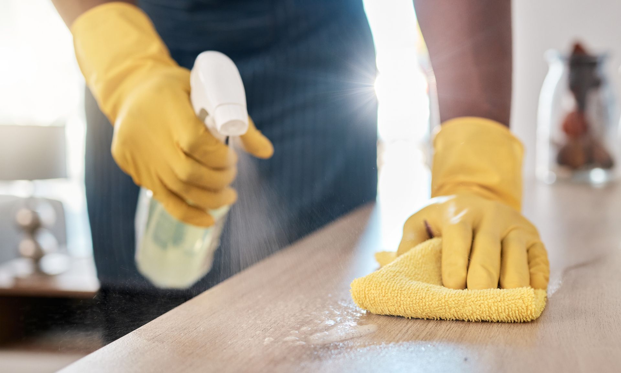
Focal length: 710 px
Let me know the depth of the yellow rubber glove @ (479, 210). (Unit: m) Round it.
0.66
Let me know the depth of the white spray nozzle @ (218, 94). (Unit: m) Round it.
0.62
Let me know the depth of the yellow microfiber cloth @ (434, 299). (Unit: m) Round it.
0.55
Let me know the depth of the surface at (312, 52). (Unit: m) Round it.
0.97
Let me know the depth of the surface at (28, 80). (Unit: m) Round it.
0.67
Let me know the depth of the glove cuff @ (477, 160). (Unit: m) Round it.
0.75
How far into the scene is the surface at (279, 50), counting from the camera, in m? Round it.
0.96
